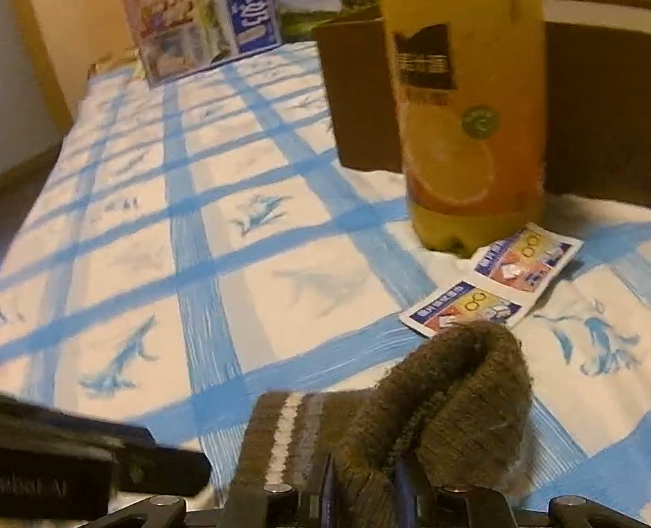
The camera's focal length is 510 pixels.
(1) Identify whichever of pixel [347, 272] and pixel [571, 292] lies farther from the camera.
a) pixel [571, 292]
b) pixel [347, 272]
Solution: b)
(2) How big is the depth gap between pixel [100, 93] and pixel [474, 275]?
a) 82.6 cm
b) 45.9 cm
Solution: a)
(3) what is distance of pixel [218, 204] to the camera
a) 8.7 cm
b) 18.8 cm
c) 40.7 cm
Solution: c)
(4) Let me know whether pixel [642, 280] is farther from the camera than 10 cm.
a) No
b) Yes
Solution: b)
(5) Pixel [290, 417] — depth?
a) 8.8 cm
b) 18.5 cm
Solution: b)
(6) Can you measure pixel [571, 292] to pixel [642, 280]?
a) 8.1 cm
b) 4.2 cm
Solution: b)
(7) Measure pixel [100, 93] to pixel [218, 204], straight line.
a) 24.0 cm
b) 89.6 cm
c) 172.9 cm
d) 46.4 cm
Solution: b)
